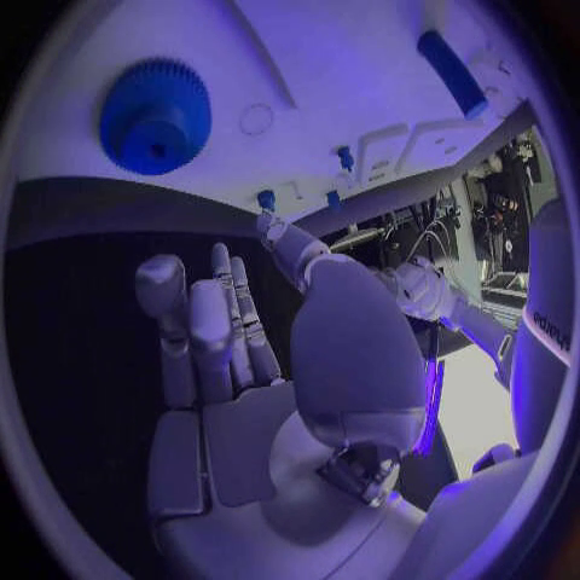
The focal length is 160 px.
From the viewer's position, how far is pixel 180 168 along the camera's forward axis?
0.323 feet

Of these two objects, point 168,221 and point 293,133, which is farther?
point 168,221

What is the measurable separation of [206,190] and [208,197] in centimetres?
1.3

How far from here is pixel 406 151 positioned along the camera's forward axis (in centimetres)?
14.4

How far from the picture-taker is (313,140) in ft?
0.40

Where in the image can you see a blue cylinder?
[453,74]

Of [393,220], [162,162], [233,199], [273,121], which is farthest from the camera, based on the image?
[393,220]

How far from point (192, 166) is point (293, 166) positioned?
10.0cm

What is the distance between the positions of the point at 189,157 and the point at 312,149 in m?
0.11

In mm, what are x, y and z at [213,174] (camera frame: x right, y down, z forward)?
(-65, -83, 124)

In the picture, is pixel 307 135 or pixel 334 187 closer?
pixel 307 135

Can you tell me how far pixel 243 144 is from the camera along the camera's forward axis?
105 millimetres

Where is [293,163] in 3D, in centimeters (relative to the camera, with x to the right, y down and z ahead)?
(0.8, -10.5, 15.0)

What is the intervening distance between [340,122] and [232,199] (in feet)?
0.45

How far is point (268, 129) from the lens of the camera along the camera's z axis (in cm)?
9.9

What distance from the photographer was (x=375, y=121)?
10.3cm

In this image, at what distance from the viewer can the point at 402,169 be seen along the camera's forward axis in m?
0.20

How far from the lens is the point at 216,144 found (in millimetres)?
95
